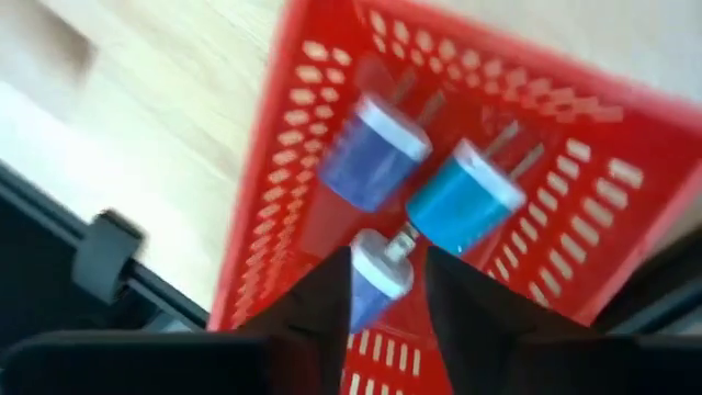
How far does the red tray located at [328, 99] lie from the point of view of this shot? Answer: 0.135m, roughly.
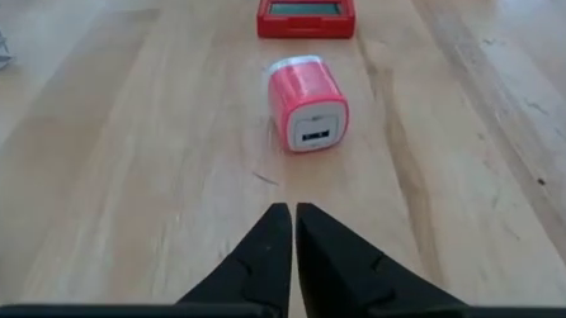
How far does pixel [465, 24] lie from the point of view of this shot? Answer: 0.275m, roughly.
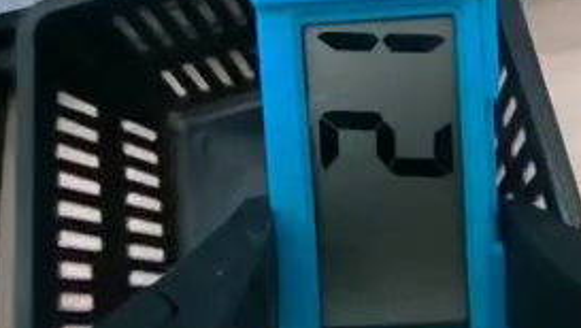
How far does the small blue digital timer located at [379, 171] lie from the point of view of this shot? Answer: 0.102m, roughly.
